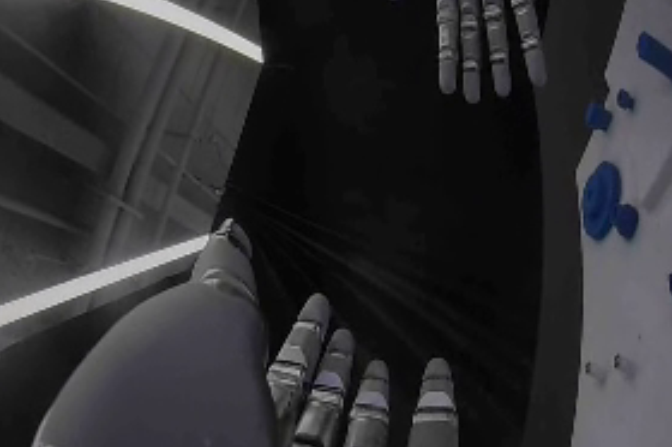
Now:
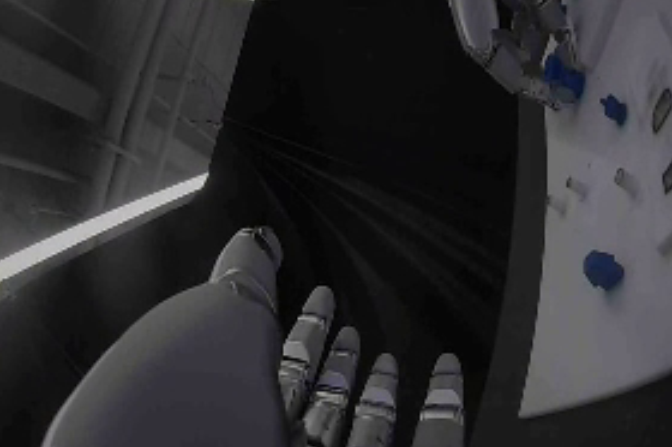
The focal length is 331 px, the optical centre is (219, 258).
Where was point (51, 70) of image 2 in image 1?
[58, 119]
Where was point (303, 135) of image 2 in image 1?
[308, 209]
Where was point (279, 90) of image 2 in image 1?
[284, 160]
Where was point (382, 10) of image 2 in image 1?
[393, 82]
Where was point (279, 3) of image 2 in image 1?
[289, 71]
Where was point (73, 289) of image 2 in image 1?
[59, 356]
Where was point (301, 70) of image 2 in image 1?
[307, 141]
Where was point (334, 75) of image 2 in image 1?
[342, 148]
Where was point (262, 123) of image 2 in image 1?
[266, 194]
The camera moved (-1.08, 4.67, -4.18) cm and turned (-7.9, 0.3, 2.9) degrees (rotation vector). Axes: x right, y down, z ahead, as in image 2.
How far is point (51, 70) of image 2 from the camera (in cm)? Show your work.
Same point in image 1: (58, 119)
Lens distortion: too large to triangulate
Depth ≈ 177.6 cm
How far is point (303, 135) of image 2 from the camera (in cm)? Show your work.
Same point in image 1: (308, 209)
Lens distortion: too large to triangulate
Depth ≈ 105.1 cm
